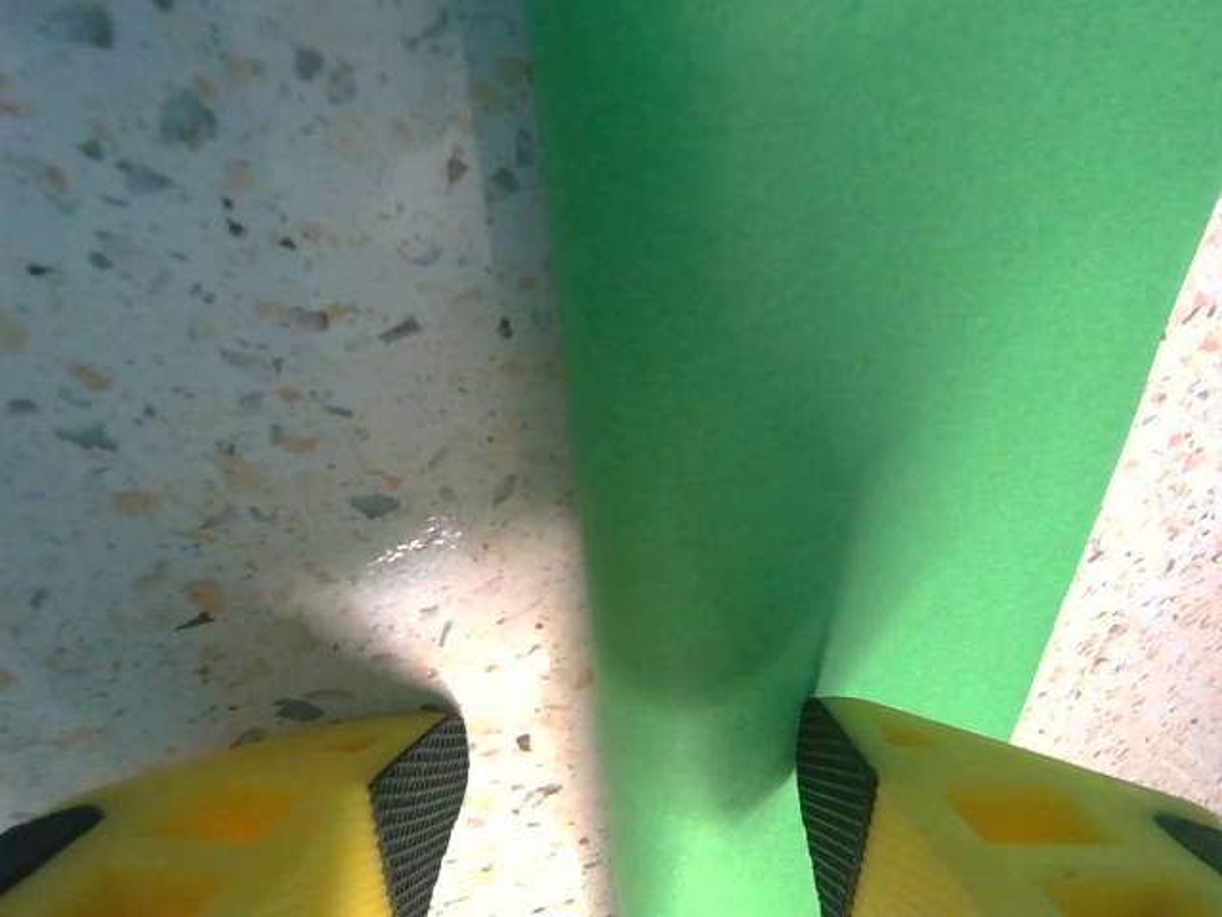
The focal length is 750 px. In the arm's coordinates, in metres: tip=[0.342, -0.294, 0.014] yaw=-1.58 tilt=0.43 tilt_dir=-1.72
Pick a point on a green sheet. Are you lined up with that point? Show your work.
Green sheet: at (875, 239)
Spot straight below the gripper: (609, 709)
Error right in the image ≈ 0.027 m
Error up in the image ≈ 0.057 m
Image right, in the arm's axes = (cos(yaw), sin(yaw)) = (cos(-1.58), sin(-1.58)) = (-0.009, -1.000)
Image up, in the arm's axes = (-sin(yaw), cos(yaw)) = (1.000, -0.009)
Move = error right × image right + error up × image up = 0.027 × (-0.009, -1.000) + 0.057 × (1.000, -0.009) = (0.057, -0.028) m
Target = tip + move = (0.342, -0.294) + (0.057, -0.028) = (0.399, -0.322) m
Length of the move = √(0.057² + (-0.028)²) = 0.064 m
Lined up (within 0.02 m)? 0.064 ≥ 0.02, so no
